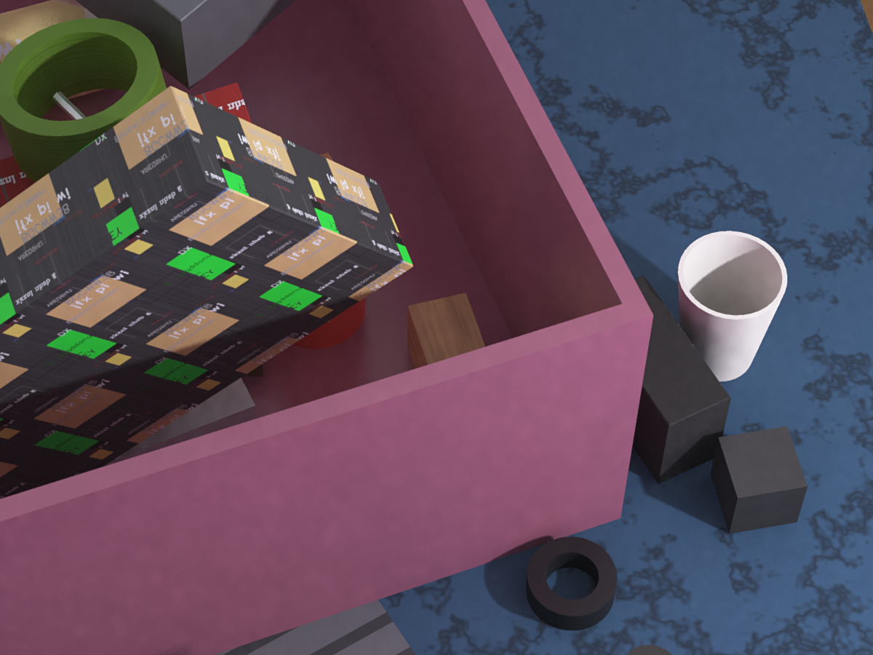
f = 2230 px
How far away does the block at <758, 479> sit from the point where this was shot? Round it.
1.3 m
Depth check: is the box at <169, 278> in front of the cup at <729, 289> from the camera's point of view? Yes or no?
yes
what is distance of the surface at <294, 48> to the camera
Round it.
1.6 m
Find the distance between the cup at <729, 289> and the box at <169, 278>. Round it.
0.4 m
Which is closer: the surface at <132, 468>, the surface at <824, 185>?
the surface at <132, 468>
